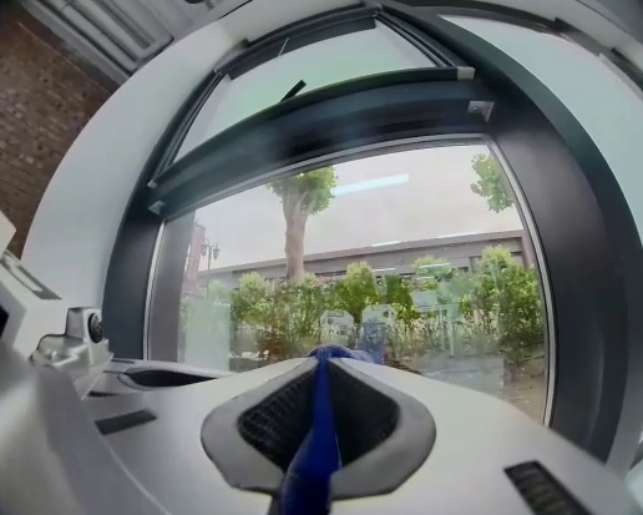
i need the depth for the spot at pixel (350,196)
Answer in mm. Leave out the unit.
343
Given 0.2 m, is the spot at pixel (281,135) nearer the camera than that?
Nope
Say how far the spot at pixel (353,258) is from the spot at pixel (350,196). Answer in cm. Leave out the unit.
11.9
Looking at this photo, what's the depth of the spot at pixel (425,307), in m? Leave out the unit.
0.255
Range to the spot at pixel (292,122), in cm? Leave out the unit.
31.0
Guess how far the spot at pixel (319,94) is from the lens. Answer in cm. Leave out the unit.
28.9
